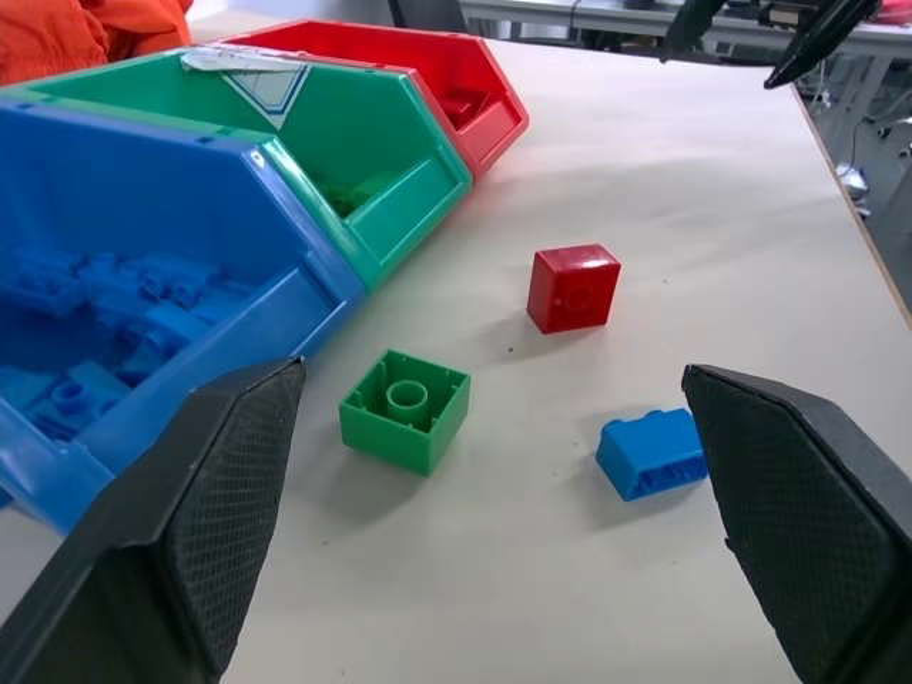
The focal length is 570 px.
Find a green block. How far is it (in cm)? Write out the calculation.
Location: (405, 411)
Edge pixels: (383, 457), (422, 360)
Size in the image = √((422 - 383)² + (457 - 360)²) = 105 px
Physical size ≈ 3.5 cm
Distance = focal length · physical size / size in the image = 570 · 3.5 / 105 = 19.0 cm
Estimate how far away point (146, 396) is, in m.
0.14
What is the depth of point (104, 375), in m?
0.19
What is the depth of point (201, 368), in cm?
15.8
